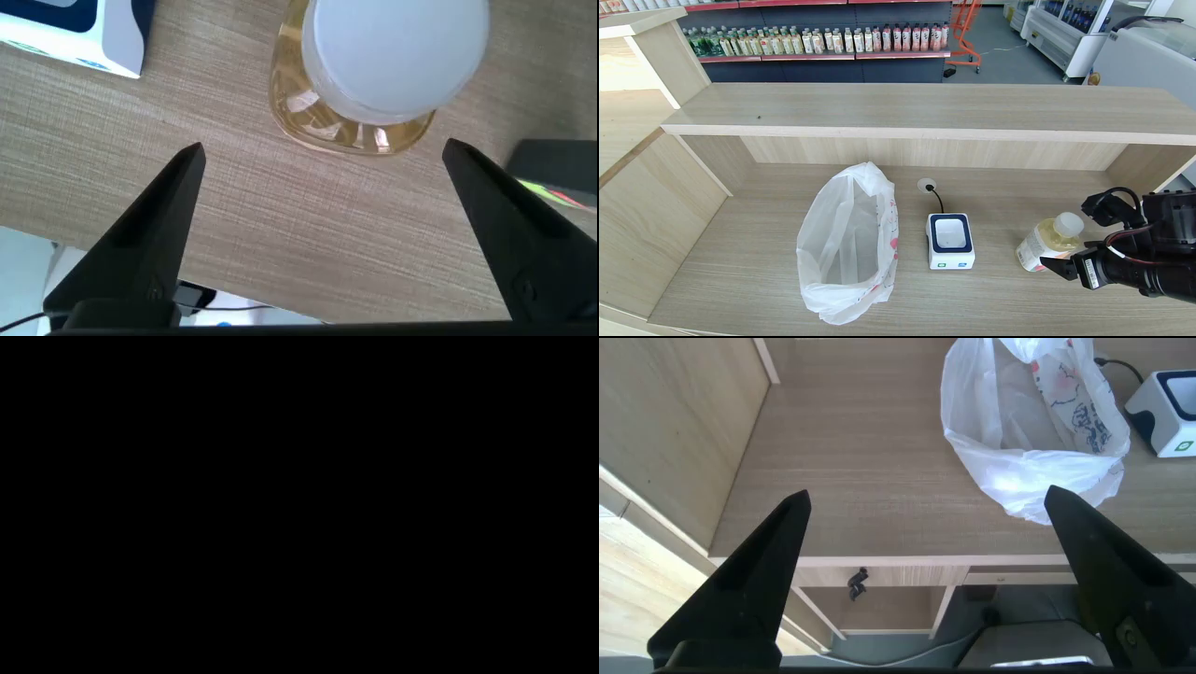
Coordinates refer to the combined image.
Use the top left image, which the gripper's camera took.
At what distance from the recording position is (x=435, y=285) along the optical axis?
267 mm

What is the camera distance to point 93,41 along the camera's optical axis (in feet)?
0.606

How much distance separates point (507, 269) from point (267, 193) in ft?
0.619

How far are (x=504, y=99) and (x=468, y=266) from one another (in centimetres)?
14.6

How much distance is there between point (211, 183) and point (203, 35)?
0.120 meters

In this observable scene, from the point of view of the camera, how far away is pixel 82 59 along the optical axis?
0.692 feet

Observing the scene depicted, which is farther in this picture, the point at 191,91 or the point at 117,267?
the point at 191,91

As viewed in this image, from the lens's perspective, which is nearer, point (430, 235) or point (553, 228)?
point (553, 228)

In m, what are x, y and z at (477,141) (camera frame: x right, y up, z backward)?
(0.151, 0.021, -0.255)

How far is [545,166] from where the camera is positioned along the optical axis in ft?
0.677

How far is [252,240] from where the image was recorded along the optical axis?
25.9 cm

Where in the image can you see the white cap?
(397, 47)

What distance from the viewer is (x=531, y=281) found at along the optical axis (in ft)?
0.259

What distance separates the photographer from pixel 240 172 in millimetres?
254

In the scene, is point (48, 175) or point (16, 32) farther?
point (48, 175)

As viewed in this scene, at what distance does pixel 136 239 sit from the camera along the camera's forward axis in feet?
0.250

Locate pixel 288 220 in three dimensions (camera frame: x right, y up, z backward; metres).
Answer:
(-0.008, -0.046, -0.258)

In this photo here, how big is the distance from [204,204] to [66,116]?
132mm
